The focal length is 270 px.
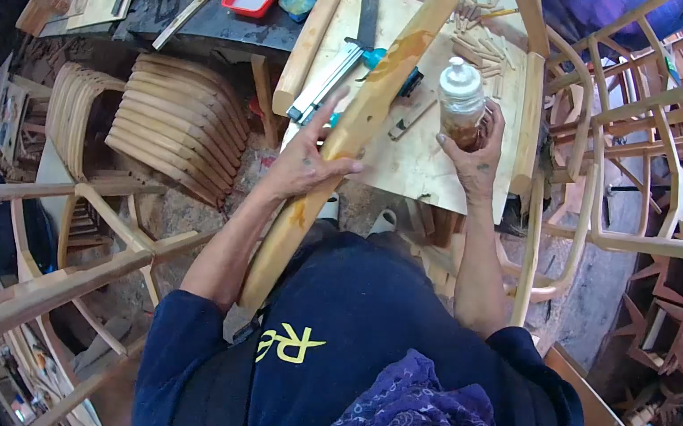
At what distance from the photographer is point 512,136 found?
51.0 cm

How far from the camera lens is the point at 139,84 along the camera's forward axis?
2.665ft

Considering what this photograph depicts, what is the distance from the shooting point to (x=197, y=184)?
0.989m

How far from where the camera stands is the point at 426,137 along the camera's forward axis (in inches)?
20.28

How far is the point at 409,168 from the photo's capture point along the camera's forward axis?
0.518 m

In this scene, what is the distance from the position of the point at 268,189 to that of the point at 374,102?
19.3cm

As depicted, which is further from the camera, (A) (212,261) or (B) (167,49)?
(B) (167,49)

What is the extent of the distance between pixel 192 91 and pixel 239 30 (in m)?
0.459

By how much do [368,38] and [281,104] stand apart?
0.230 meters

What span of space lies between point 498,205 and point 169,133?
1.064 m

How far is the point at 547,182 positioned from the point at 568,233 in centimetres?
29.8

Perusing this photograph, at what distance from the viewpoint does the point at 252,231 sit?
363 millimetres

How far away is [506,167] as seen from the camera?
52.3 cm

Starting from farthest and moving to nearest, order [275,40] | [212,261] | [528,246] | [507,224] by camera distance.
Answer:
[507,224] → [528,246] → [275,40] → [212,261]

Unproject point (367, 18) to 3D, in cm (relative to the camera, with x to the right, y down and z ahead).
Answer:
(5.1, -41.1, 47.3)

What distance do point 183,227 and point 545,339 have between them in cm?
246.2

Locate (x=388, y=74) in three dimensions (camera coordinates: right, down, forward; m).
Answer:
(0.068, -0.203, 0.362)

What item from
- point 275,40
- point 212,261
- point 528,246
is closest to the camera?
point 212,261

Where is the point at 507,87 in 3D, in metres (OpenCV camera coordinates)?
(0.383, -0.283, 0.497)

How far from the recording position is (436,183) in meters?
0.521

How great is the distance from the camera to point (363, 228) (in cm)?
135.0

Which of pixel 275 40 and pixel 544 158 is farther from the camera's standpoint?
pixel 544 158

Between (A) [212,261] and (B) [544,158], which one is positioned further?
(B) [544,158]
